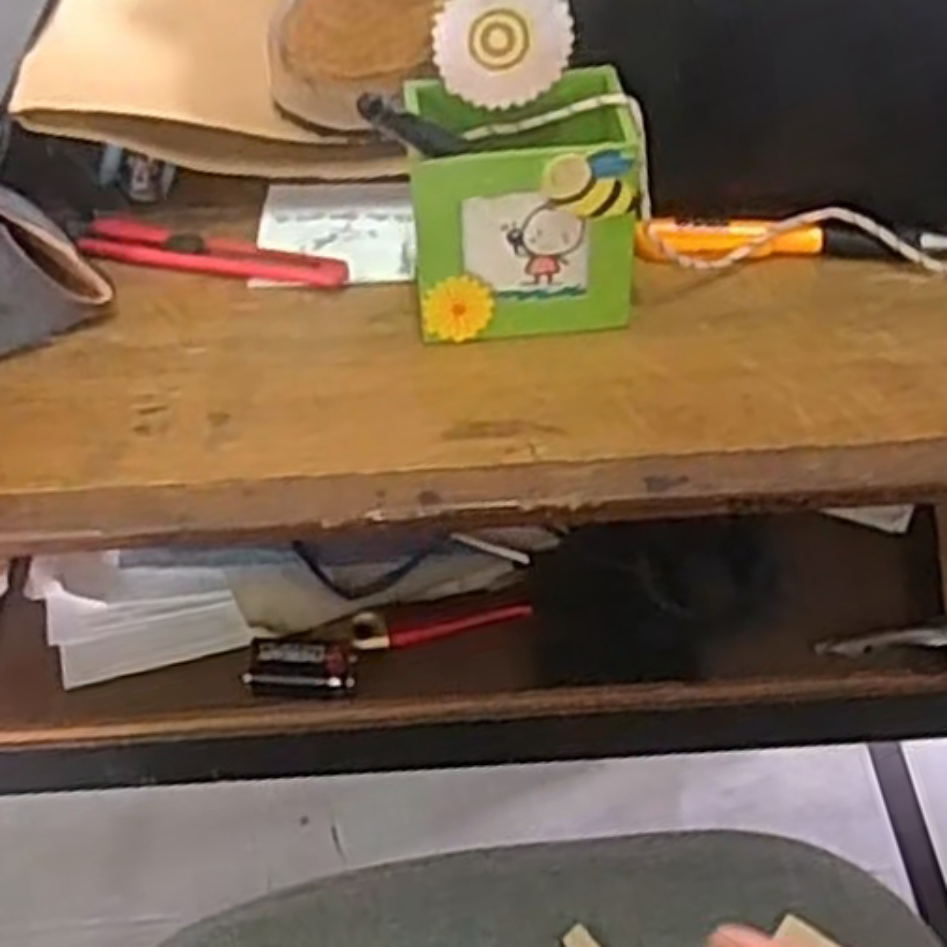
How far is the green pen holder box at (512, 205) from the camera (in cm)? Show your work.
Endpoints: (576, 67), (576, 334)
Real size ≈ 9.7 cm
Size in the image = 334 - 67 = 267 px
Focal length ≈ 1310 px
Distance from the camera = focal length × real size / size in the image = 1310 × 9.7 / 267 = 47.6 cm
